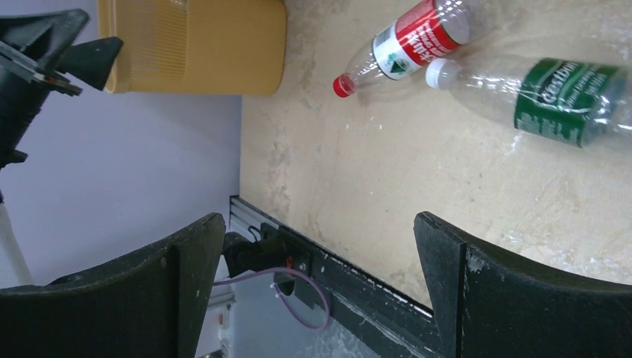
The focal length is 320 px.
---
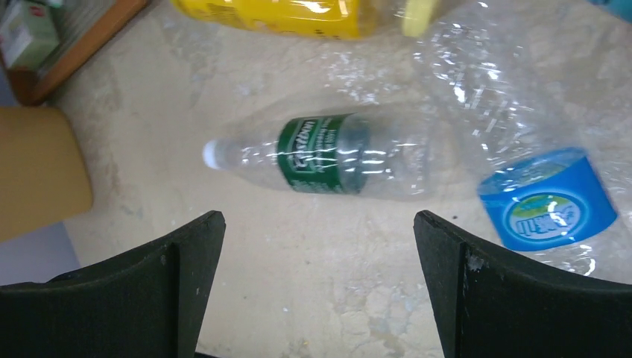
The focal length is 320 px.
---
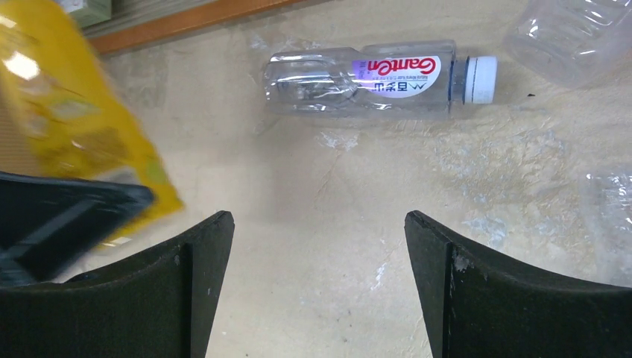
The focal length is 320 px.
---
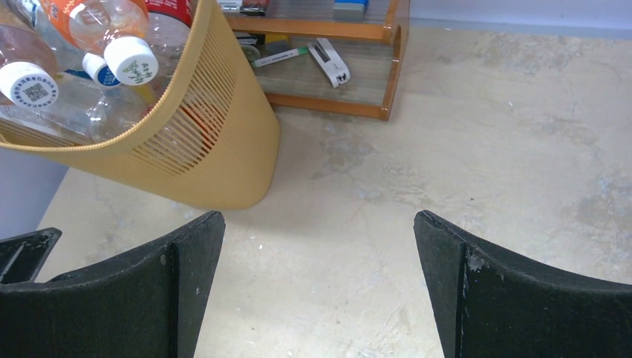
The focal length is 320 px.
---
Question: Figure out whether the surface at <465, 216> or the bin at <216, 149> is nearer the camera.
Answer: Pretty sure it's the bin at <216, 149>.

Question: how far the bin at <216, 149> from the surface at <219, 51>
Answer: I'd say 10.9 cm.

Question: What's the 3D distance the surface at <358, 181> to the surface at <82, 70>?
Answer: ~38.0 cm

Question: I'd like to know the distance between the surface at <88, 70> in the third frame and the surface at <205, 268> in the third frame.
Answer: 17.6 cm

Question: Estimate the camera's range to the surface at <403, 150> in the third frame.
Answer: 28.1 cm or so.

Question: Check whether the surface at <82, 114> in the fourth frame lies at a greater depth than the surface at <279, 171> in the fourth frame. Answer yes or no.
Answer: No

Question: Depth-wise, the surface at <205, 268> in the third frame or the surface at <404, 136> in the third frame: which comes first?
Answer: The surface at <205, 268> in the third frame is nearer.

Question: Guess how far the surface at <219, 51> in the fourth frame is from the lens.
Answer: I'd say 35.1 cm.

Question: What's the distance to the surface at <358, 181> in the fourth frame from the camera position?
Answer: About 52.9 cm.

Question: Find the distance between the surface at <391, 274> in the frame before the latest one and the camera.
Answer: Roughly 29.2 cm from the viewpoint.

